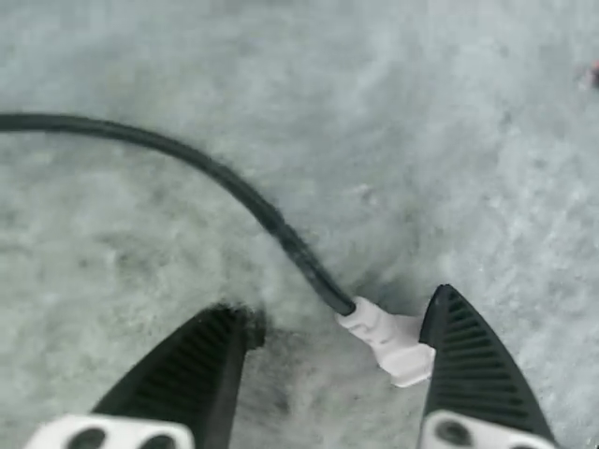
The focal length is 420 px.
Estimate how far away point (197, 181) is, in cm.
9.8
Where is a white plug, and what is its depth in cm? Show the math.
Pixel: (389, 340)
Edge pixels: (373, 353), (415, 316)
Size in pixels = √((415 - 373)² + (353 - 316)²) = 56 px
Actual size ≈ 1.7 cm
Distance from the camera = focal length × actual size / size in pixels = 420 × 1.7 / 56 = 12.8 cm
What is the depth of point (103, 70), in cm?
8.3
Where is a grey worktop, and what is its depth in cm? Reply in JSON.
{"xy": [468, 141], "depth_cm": 11.2}
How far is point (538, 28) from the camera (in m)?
0.103
